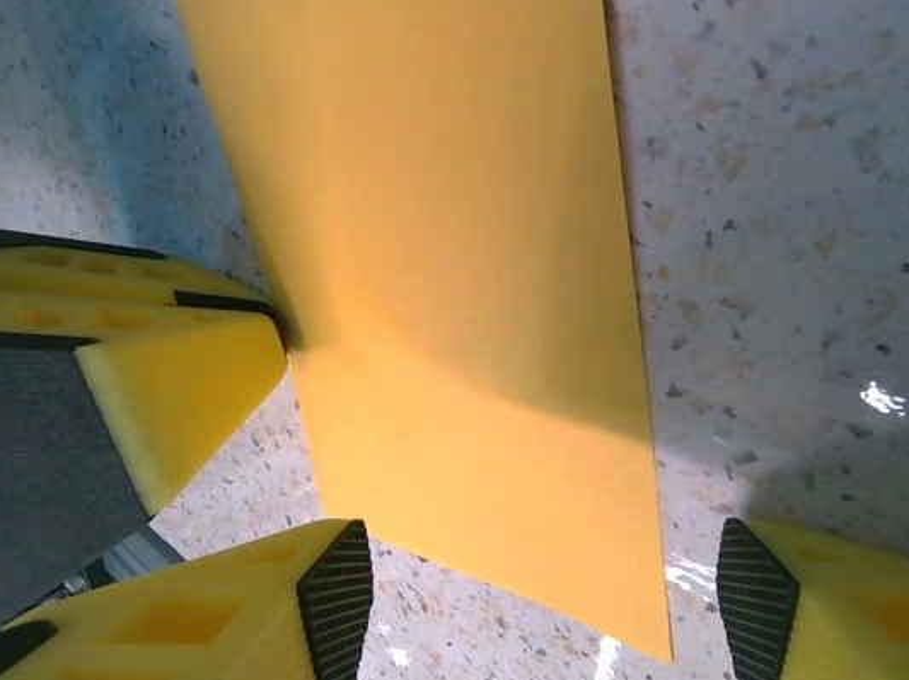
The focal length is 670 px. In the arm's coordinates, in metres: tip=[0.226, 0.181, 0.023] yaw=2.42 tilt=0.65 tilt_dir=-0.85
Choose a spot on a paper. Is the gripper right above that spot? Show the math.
Paper: at (401, 50)
Going straight down, the gripper lands at: (612, 486)
Offset right in the image ≈ -0.039 m
Offset up in the image ≈ 0.066 m
Image right, in the arm's axes = (cos(yaw), sin(yaw)) = (cos(2.42), sin(2.42)) = (-0.751, 0.661)
Image up, in the arm's axes = (-sin(yaw), cos(yaw)) = (-0.661, -0.751)
Move = offset right · image right + offset up · image up = -0.039 · (-0.751, 0.661) + 0.066 · (-0.661, -0.751) = (-0.014, -0.075) m
New position = tip + move = (0.226, 0.181) + (-0.014, -0.075) = (0.212, 0.106) m
Distance to move = √((-0.014)² + (-0.075)²) = 0.076 m
Lined up (within 0.02 m)? 0.076 ≥ 0.02, so no
